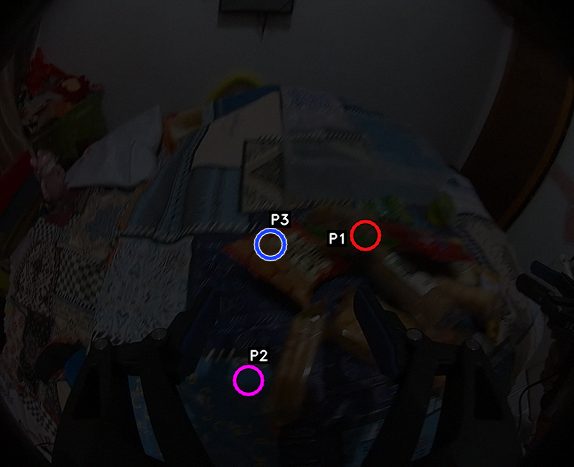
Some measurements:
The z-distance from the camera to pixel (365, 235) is 19.2 cm.
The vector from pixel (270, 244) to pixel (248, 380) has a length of 12.0 cm.
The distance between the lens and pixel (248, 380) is 15.1 cm.
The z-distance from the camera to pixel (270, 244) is 18.9 cm.
